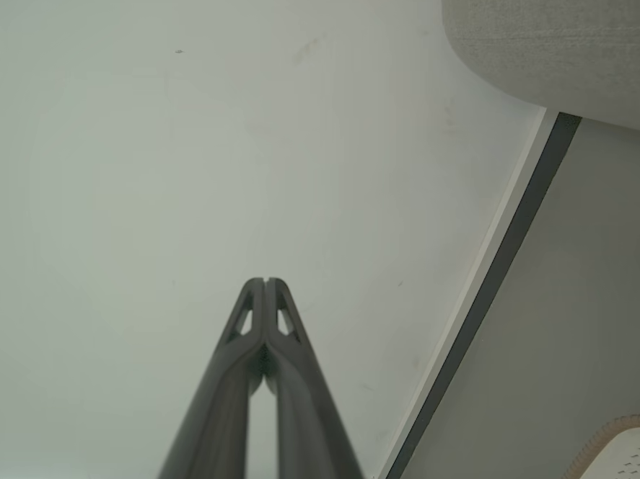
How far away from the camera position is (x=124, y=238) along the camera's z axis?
0.535 metres

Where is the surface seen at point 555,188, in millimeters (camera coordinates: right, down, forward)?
(382, -83, 631)

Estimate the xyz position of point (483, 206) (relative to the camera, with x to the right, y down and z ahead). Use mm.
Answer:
(270, -55, 636)

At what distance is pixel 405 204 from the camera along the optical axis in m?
0.606

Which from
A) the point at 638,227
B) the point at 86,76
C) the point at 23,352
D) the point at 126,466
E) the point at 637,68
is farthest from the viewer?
the point at 126,466

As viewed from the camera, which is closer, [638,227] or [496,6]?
[496,6]

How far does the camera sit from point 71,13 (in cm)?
40.3

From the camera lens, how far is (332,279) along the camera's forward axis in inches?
25.29

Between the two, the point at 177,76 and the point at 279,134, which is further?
the point at 279,134

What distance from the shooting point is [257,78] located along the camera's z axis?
0.480 meters

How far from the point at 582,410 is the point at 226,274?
1.910ft

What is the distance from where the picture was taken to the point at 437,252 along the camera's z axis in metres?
0.661

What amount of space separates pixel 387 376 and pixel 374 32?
0.649 meters

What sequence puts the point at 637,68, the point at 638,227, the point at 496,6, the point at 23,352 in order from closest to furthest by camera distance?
the point at 637,68
the point at 496,6
the point at 638,227
the point at 23,352

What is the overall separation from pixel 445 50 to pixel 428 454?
862 millimetres

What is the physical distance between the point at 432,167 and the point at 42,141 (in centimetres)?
58.5

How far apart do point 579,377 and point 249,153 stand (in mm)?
589

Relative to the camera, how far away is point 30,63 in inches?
16.26

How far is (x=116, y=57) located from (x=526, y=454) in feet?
2.880

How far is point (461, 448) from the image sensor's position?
2.473 ft

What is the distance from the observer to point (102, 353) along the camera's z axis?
62.2 cm

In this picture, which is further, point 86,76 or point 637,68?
point 86,76

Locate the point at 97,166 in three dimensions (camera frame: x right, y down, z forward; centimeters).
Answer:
(-33.1, -11.0, 48.3)
